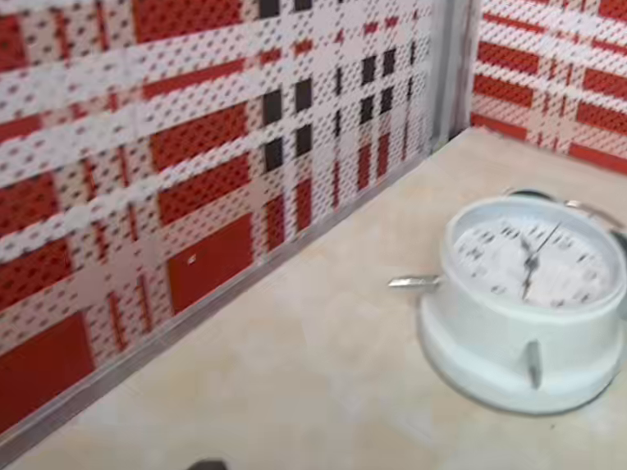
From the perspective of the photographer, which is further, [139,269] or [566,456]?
[139,269]

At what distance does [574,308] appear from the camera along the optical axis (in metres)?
0.240

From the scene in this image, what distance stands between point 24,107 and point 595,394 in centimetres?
28.9

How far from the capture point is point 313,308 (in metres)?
0.331

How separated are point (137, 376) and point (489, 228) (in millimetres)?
186

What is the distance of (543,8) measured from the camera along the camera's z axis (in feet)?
1.557

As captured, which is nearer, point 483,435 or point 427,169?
point 483,435

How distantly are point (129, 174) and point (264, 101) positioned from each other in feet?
0.317

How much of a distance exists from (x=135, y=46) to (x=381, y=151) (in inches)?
10.28

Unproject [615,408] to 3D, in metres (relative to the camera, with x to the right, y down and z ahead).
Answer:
(0.151, 0.085, 0.258)

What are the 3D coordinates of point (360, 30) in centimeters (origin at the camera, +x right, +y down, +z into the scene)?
(3.8, -15.2, 43.9)

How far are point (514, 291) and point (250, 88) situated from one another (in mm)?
208

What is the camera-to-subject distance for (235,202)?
0.399 meters

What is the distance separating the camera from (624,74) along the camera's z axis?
45.3 cm

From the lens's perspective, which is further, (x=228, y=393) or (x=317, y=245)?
(x=317, y=245)

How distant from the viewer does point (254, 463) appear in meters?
0.259

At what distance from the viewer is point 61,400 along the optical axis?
1.014ft

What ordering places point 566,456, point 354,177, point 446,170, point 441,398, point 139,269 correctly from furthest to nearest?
point 354,177 → point 446,170 → point 139,269 → point 441,398 → point 566,456

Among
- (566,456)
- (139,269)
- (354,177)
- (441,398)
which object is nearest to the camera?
(566,456)

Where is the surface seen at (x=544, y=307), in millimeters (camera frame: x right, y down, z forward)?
(111, 34, 254)

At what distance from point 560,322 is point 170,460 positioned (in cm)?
17.3

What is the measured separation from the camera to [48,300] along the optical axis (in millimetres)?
326

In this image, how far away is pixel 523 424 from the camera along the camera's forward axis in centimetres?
25.8
